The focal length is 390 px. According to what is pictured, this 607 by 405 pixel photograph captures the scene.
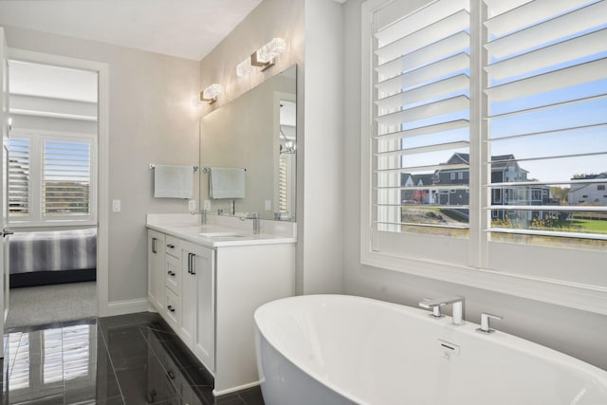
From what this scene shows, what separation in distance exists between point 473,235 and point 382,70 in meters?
1.08

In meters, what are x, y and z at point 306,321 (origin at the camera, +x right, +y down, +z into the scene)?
(0.02, 0.63, 2.10)

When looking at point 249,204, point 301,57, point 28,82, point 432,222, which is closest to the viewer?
point 432,222

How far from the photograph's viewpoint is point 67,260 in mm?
5148

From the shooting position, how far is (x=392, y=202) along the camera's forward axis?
2.49 metres

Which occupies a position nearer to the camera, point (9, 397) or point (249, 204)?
point (9, 397)

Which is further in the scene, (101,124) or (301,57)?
(101,124)

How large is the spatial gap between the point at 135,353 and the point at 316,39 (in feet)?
8.32

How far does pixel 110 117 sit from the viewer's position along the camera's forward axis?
12.3ft

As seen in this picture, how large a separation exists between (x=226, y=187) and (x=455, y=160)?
2.18 m

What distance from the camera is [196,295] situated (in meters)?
2.58

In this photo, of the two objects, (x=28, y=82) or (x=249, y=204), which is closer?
(x=249, y=204)

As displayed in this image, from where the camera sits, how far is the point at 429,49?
2.02 metres

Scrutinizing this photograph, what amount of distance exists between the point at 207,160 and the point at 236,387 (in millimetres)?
2315

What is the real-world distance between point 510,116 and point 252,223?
1993mm

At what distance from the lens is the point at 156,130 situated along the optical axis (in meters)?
3.96

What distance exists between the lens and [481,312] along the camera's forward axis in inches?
72.4

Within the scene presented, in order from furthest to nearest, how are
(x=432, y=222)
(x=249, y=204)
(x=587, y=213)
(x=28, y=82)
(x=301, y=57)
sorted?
(x=28, y=82) > (x=249, y=204) > (x=301, y=57) > (x=432, y=222) > (x=587, y=213)

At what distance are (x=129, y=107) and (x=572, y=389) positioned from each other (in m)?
3.93

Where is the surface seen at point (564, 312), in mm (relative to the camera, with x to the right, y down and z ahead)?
(1019, 429, 1538)

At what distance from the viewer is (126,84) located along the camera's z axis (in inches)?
151

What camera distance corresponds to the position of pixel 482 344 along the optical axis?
5.20 feet

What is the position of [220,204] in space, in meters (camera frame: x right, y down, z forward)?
(-0.78, 0.02, 3.71)
